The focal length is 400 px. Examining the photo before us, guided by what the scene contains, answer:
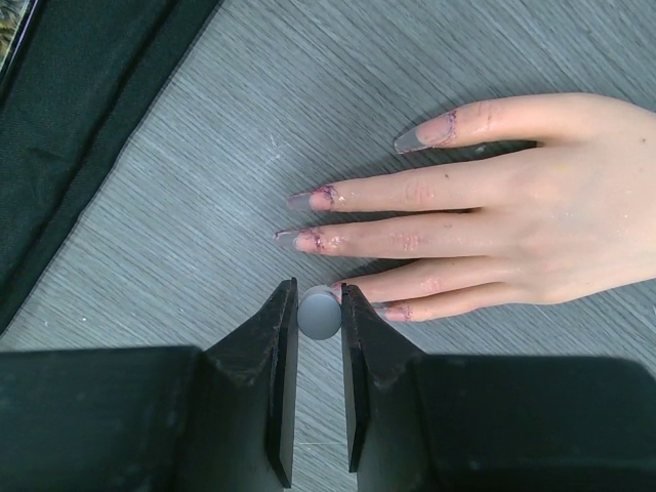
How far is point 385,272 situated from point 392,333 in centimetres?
8.7

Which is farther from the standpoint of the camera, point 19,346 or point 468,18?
point 19,346

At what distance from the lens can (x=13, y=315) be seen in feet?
0.627

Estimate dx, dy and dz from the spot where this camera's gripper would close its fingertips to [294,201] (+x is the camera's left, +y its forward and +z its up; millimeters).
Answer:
(13, 30, 38)

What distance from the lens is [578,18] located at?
164 mm

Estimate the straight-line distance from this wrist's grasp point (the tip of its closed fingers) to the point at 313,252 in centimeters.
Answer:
3.5

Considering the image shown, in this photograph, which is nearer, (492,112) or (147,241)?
(492,112)

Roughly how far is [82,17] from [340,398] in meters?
0.204

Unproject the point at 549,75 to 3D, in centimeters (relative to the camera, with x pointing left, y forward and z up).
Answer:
(-9.4, 17.0, 7.3)

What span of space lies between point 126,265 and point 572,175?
19.2cm

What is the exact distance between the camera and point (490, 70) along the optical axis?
169 mm

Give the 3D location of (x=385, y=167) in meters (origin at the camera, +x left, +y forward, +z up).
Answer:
(-0.025, 0.179, 0.035)

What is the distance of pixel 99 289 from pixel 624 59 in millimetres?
257

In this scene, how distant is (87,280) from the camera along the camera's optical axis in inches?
7.44

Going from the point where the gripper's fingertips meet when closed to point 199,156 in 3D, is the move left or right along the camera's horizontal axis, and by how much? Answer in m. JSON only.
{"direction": "left", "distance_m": 0.054}

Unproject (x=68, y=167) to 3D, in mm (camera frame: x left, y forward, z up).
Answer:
(108, 164, 32)

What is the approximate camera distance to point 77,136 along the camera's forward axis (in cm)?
16.1

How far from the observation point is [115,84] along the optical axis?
0.515 ft

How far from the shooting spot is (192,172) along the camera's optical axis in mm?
177

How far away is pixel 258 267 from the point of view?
0.190 m

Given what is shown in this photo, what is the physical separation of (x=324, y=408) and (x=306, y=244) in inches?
3.71

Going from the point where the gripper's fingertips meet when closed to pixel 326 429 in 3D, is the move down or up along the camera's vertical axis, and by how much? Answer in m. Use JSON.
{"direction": "down", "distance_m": 0.082}

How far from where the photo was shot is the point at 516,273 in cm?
16.2

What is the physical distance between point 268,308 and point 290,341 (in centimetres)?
2.7

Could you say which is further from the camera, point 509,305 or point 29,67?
point 509,305
